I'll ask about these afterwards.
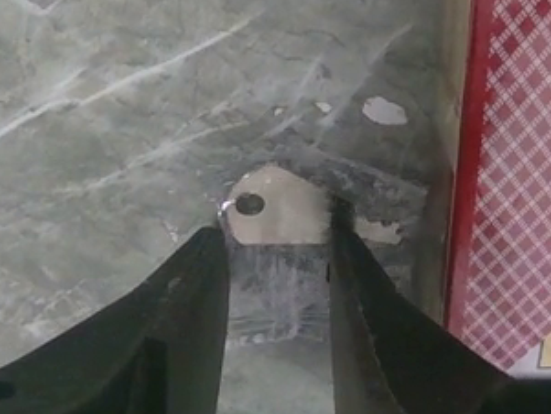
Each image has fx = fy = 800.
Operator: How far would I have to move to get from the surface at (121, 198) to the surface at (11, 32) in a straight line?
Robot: Somewhere around 3.6 cm.
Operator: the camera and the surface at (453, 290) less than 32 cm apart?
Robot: yep
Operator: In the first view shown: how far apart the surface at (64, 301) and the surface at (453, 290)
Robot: That's roughly 7.8 cm.
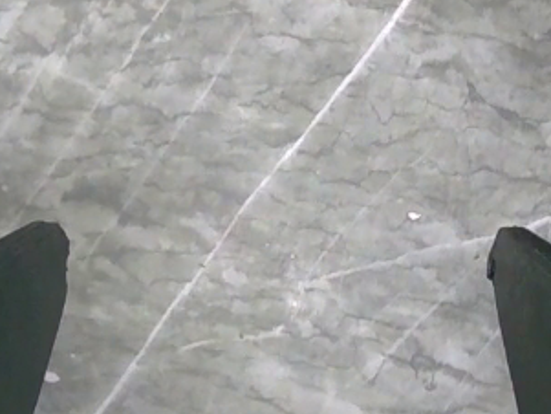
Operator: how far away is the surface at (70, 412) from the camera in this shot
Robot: Approximately 34.4 cm.
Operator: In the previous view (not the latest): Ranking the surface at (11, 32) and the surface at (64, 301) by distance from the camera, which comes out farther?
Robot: That would be the surface at (64, 301).
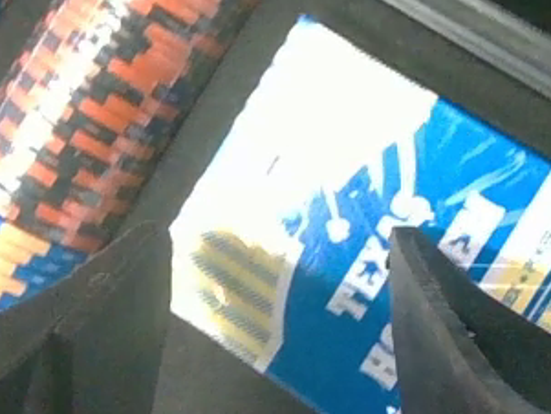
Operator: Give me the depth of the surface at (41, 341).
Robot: Maybe 9.1 cm.
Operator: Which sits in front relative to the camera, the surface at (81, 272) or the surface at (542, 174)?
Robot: the surface at (81, 272)
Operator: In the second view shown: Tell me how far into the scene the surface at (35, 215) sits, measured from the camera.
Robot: Approximately 33.6 cm.
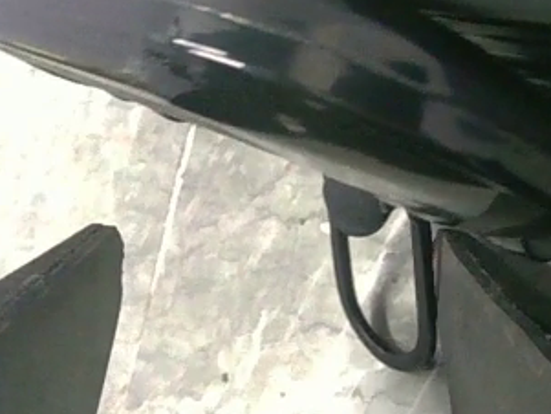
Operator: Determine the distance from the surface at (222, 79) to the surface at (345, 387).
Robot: Straight line: 12.2 cm.
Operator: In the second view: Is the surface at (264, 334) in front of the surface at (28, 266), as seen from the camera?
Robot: nope
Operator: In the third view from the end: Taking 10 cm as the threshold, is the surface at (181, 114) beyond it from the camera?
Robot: yep
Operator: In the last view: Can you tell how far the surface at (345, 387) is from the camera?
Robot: 17.4 cm, roughly.
